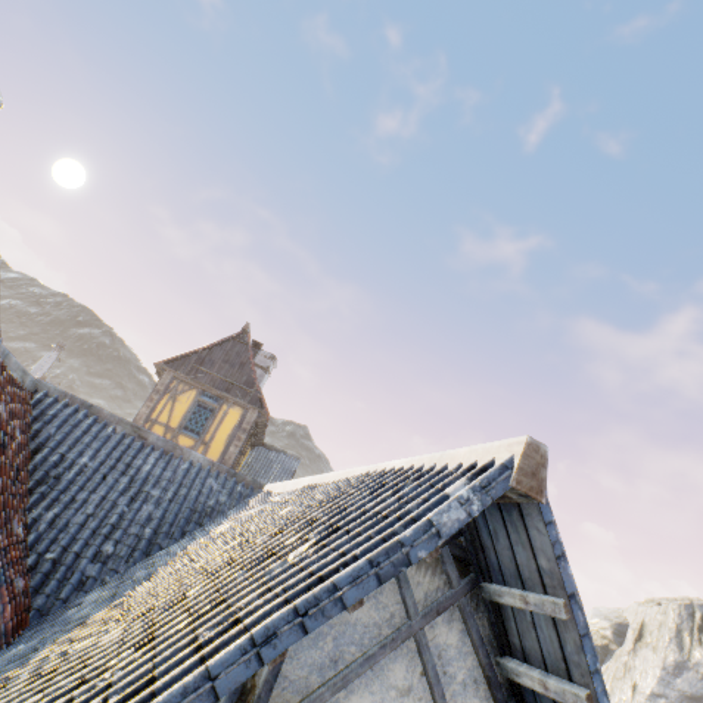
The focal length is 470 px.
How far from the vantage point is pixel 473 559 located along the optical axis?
336 centimetres

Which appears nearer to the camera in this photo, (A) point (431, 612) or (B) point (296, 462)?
(A) point (431, 612)

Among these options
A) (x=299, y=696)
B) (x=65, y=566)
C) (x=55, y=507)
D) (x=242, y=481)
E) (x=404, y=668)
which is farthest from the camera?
(x=242, y=481)

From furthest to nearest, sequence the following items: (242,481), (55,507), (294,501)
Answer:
(242,481) > (55,507) > (294,501)

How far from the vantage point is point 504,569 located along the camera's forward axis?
3.10m

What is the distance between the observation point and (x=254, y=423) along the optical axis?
1964 cm

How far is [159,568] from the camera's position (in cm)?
579

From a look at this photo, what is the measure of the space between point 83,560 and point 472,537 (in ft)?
19.9

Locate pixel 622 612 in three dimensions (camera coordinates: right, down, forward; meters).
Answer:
(23.77, 22.65, 42.07)

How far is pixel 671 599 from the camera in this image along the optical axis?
3891 cm

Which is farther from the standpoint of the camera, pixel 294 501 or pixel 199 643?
pixel 294 501

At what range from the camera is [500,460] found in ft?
9.46

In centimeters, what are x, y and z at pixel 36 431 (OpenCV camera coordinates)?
(-515, 128, 808)

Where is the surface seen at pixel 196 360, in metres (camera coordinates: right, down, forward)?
(-6.39, 0.32, 20.01)

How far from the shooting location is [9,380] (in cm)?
715

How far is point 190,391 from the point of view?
1942 centimetres

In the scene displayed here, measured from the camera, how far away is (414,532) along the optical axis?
2.43 m

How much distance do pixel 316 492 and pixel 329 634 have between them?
2405 mm

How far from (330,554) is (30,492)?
21.5ft

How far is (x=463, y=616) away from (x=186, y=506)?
6443 millimetres

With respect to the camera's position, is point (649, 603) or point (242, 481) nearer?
point (242, 481)

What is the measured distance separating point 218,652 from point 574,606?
184 centimetres

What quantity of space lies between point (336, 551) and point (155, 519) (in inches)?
251
